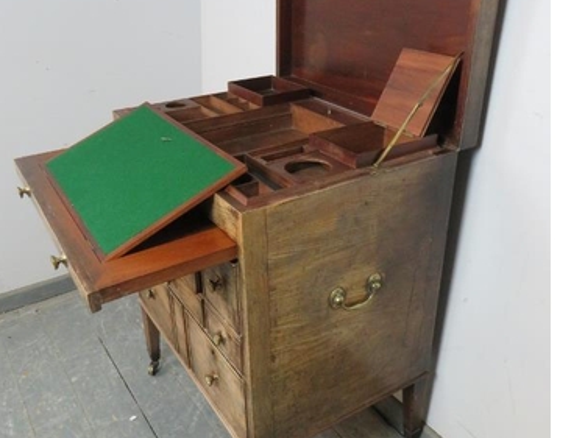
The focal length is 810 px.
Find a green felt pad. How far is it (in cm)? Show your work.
Location: (136, 175)
Endpoints: (64, 194), (234, 161)
Apparent size = √((234 - 64)² + (194 - 161)²) = 173 px
Actual size ≈ 34.3 cm
Depth = focal length · actual size / apparent size = 810 · 34.3 / 173 = 160.6 cm
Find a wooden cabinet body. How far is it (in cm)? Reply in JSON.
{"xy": [322, 170], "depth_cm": 165.1}
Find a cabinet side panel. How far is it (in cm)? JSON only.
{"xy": [345, 259], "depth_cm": 160.3}
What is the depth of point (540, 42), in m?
1.54
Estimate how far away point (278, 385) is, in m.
1.65
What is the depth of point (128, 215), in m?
1.50
